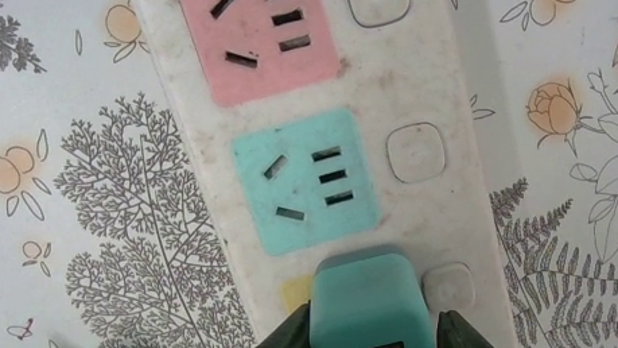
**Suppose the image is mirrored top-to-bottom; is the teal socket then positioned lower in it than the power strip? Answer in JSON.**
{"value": "no"}

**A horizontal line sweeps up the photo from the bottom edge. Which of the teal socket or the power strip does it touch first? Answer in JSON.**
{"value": "the teal socket"}

